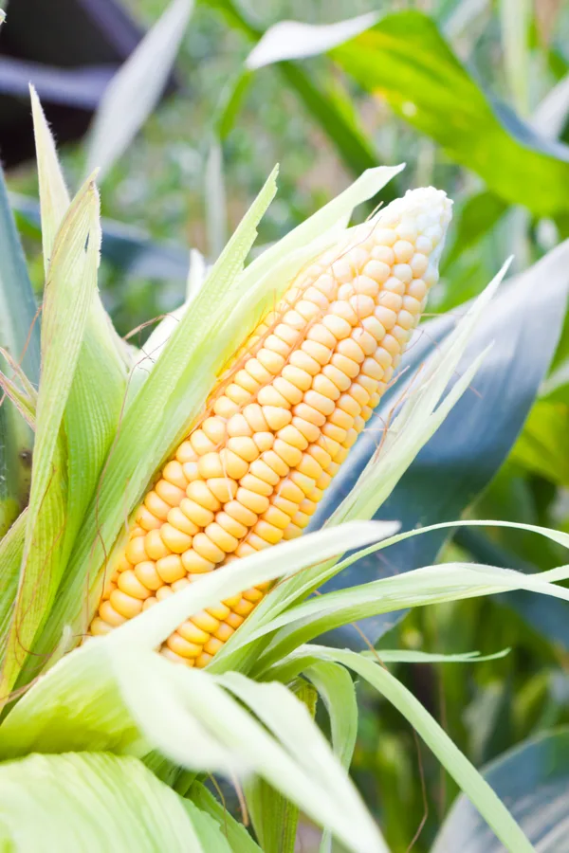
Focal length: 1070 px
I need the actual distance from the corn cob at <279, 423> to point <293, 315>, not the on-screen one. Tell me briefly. About 34 mm, straight-line.
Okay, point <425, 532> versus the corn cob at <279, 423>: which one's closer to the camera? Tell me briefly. the corn cob at <279, 423>
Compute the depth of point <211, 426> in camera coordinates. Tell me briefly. 325 mm or so.
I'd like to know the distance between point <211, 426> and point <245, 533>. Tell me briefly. Roughly 34 mm.
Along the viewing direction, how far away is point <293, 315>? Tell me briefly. The depth is 325 mm.
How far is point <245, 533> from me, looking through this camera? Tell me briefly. 321 mm, roughly.
